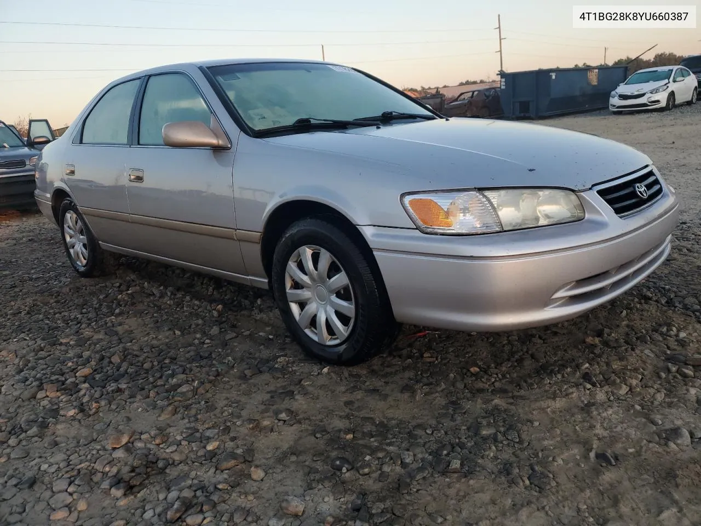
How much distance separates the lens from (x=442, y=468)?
204cm

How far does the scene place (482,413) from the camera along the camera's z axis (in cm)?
236

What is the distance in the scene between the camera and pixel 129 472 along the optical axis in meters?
2.16

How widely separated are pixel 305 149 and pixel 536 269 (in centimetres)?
121

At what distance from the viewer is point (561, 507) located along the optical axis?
1.81 meters

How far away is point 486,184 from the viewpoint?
234 cm

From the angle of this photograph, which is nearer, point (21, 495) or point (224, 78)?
point (21, 495)

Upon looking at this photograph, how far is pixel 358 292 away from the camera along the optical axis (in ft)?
8.50

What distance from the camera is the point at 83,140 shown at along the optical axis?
4.49 meters

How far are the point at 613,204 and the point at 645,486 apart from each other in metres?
1.17

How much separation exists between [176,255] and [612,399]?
2.58 meters

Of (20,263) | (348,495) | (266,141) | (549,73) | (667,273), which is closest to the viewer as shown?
(348,495)

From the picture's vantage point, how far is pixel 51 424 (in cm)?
254

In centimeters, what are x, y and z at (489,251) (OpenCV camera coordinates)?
(53, -4, 222)

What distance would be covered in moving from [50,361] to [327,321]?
62.1 inches

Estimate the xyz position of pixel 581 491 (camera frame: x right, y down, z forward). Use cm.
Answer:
(73, 73, 187)

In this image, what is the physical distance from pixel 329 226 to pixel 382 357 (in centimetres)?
75

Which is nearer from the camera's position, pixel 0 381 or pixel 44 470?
pixel 44 470

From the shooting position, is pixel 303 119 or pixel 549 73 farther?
pixel 549 73

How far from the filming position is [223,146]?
3.09 meters

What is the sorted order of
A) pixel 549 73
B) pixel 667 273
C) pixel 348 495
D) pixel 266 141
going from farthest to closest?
pixel 549 73 > pixel 667 273 > pixel 266 141 > pixel 348 495

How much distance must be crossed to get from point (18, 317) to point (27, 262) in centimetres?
196

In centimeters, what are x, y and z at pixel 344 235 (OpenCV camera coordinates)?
(-3, -12, 260)
